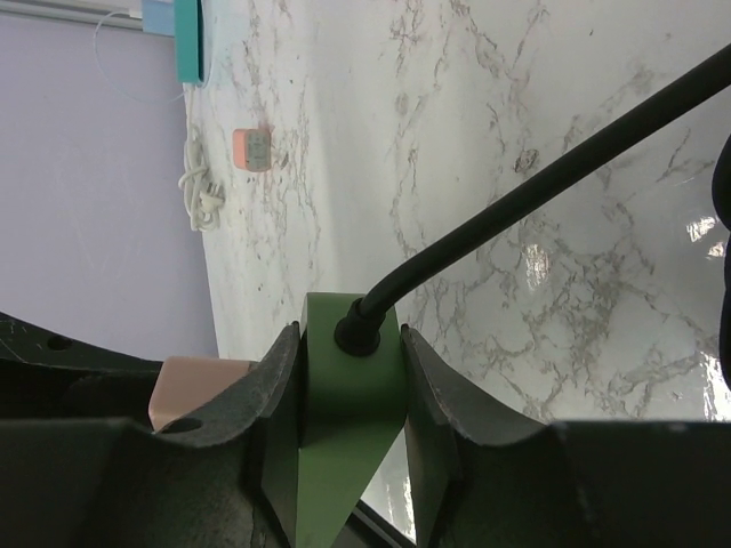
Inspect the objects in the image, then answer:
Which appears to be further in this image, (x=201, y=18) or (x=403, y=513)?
(x=201, y=18)

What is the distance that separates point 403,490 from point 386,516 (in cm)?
4.4

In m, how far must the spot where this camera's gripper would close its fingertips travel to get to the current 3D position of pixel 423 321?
0.118

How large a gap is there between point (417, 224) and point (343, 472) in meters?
0.151

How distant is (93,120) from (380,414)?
89.2 centimetres

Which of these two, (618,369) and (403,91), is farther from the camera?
(403,91)

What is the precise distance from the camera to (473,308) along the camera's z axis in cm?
22.4

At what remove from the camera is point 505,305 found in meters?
0.204

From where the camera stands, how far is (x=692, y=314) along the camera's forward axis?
0.451ft

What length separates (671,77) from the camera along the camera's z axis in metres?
0.135

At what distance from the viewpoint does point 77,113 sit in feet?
2.568

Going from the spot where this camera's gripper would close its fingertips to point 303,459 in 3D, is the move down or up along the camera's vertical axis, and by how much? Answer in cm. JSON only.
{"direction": "down", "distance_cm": 3.3}

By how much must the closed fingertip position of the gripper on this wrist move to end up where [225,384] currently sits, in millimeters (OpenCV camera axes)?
(-49, 20, 15)

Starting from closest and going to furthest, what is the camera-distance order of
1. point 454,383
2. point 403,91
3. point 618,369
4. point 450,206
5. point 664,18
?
point 454,383 < point 664,18 < point 618,369 < point 450,206 < point 403,91

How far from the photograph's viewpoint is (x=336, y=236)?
1.139ft

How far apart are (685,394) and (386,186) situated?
0.187 m

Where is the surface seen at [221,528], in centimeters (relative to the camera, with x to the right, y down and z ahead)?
(-2.0, 3.5, 6.1)

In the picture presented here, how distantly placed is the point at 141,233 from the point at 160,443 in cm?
88.3

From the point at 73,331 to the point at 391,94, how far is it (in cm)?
75.7

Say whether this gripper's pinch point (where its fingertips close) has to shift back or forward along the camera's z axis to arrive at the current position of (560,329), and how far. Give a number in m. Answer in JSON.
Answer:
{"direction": "forward", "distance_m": 0.031}

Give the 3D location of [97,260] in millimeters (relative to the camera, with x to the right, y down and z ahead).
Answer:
(-475, -25, 792)

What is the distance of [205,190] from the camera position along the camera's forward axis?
2.222 ft

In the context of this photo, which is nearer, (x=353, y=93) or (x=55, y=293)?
(x=353, y=93)

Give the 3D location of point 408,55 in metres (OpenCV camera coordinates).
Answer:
(0.025, -0.120, 0.242)

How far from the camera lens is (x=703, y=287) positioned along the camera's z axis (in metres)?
0.134

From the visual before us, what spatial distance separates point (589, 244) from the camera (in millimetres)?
165

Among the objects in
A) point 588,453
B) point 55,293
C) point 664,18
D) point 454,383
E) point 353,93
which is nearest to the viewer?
point 588,453
